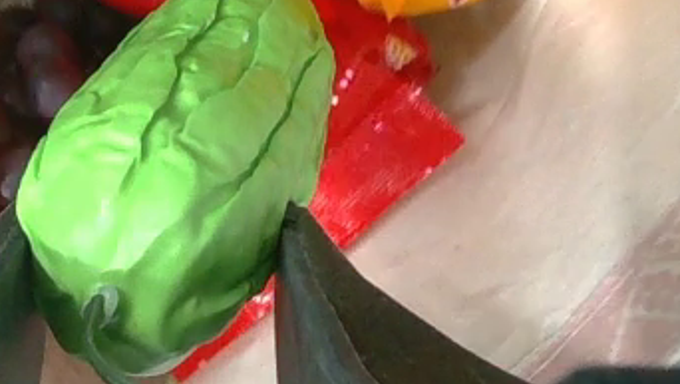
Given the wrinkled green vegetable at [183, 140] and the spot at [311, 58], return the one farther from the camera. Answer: spot at [311, 58]
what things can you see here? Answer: there's a wrinkled green vegetable between dark gripper fingers, a shiny red packet, some dark purple round things and part of something yellow-orange, all on a pale surface.
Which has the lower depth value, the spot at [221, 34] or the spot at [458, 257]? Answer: spot at [221, 34]
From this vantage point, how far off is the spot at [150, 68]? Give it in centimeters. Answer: 12.8
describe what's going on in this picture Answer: two dark gripper fingers are on either side of a bright green, wrinkled vegetable with a short curled stem. behind it are a shiny red packet, some dark purple round things on the left and a bit of something yellow-orange at the top. the surface underneath is pale beige and the right side is mostly clear.
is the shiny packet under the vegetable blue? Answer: no, it's red.
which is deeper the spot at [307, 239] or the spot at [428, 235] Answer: spot at [428, 235]
